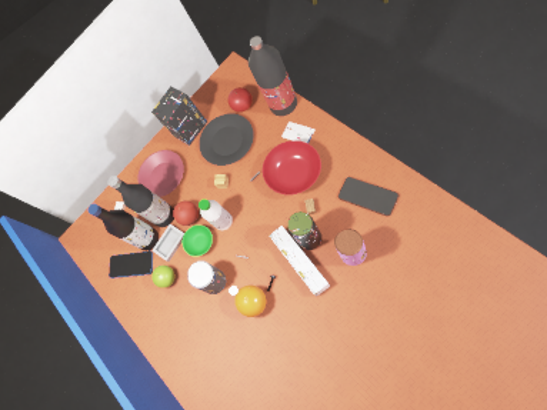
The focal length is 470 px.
Length of the straight line joining the plate at pixel x=162, y=172 and the spot at x=203, y=273?
(A) 0.28 m
(B) 0.65 m
(C) 0.43 m
C
I'm trying to tell which is farther from the camera, the plate at pixel x=162, y=172 or the box at pixel x=299, y=262.
(A) the box
(B) the plate
B
Please identify which of the bottle at pixel x=143, y=202 and the spot at x=83, y=187 is nearest the camera.
(A) the spot at x=83, y=187
(B) the bottle at pixel x=143, y=202
B
Relative to the camera, is the spot at x=302, y=80 farther off than the spot at x=269, y=179?
(A) No
(B) Yes
B
Could you check if the phone at pixel x=369, y=196 is closer to the camera than 0.9 m?
(A) Yes
(B) No
B
Does the spot at x=153, y=237 fall at a range of less than 3.3 m from the camera?
(A) No
(B) Yes
B
